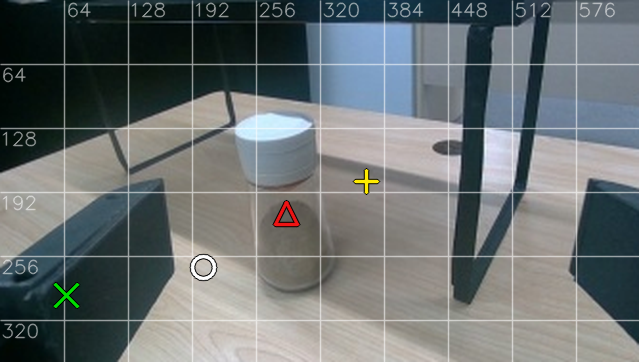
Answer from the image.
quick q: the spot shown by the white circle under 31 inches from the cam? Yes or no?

yes

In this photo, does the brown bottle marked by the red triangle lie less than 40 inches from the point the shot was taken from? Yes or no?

yes

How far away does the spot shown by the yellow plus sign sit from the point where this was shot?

23.7 inches

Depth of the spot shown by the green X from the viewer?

2.5 inches

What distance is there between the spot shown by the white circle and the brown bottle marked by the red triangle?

5.8 inches

